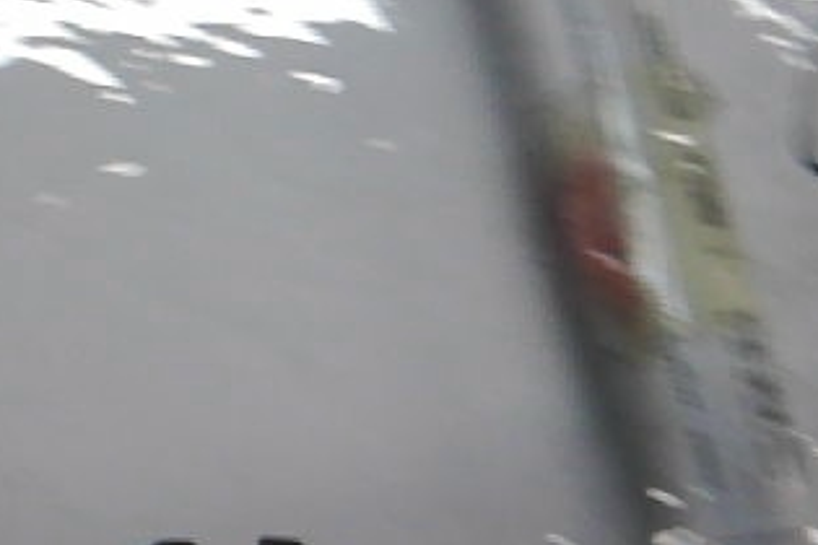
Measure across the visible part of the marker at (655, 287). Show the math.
Actual size ≈ 2.6 cm
Opposite edges: (586, 306), (744, 264)
Size in the image = √((744 − 586)² + (306 − 264)²) = 163 px
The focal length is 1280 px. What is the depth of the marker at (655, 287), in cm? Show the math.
Distance from the camera = focal length × actual size / size in the image = 1280 × 2.6 / 163 = 20.4 cm
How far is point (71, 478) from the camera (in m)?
0.176
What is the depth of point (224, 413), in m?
0.186
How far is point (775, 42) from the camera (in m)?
0.252
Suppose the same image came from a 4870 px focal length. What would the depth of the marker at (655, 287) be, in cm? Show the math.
Distance from the camera = focal length × actual size / size in the image = 4870 × 2.6 / 163 = 77.7 cm
